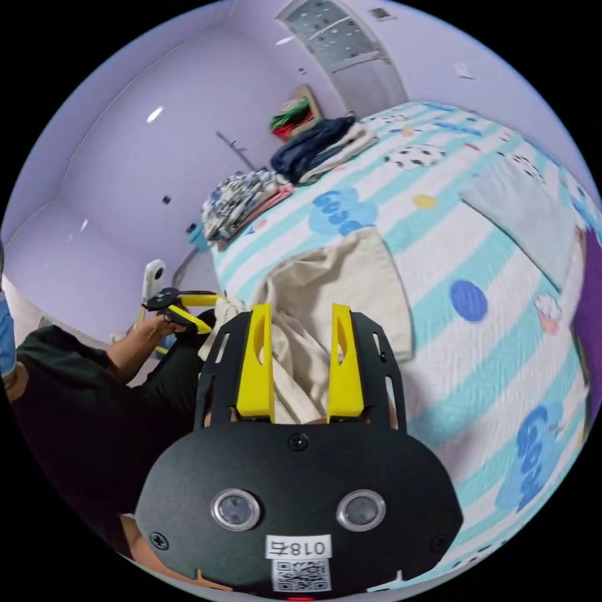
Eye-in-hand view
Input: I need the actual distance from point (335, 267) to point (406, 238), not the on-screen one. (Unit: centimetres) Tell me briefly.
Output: The distance from point (335, 267) to point (406, 238) is 13.2 cm.
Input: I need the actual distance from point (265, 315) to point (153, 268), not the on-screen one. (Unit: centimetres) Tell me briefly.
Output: The distance from point (265, 315) to point (153, 268) is 34.8 cm.
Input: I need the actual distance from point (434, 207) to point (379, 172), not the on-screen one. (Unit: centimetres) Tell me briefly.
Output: The distance from point (434, 207) to point (379, 172) is 19.4 cm.
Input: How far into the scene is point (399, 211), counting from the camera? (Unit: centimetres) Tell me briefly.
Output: In camera coordinates, point (399, 211) has a depth of 27.7 cm.
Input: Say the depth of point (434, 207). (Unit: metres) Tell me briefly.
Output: The camera sees point (434, 207) at a depth of 0.239 m.
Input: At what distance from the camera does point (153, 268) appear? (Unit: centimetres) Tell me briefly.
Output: The camera is separated from point (153, 268) by 28.4 cm.
